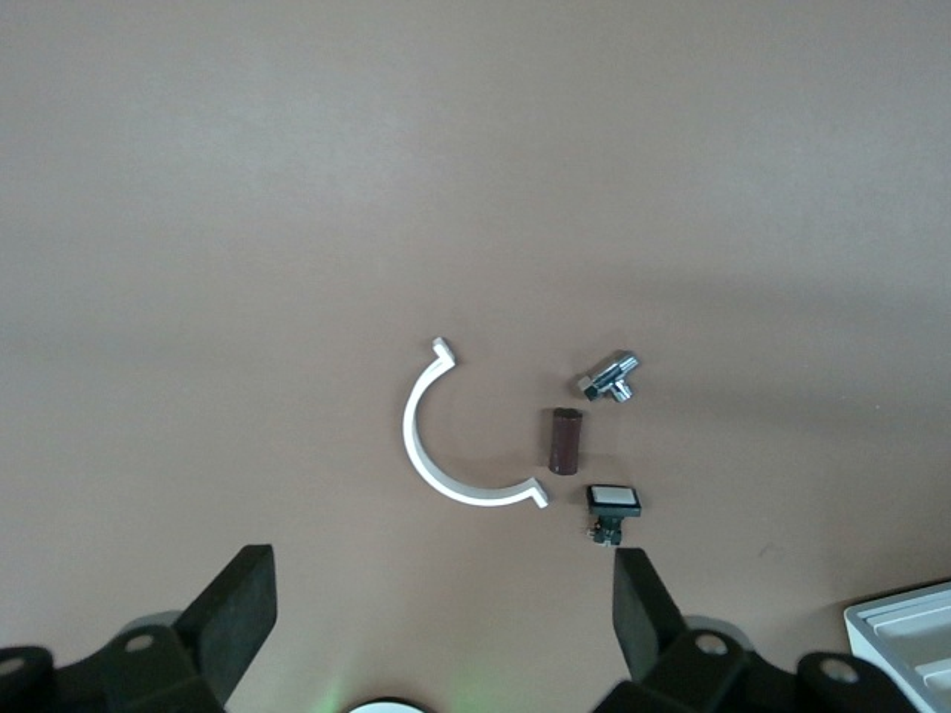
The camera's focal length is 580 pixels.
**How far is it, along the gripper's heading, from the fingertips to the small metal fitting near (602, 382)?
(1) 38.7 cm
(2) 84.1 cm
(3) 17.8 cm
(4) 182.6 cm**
(1)

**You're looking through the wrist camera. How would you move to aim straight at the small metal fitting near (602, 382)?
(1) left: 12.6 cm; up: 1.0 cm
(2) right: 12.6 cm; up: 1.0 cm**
(2)

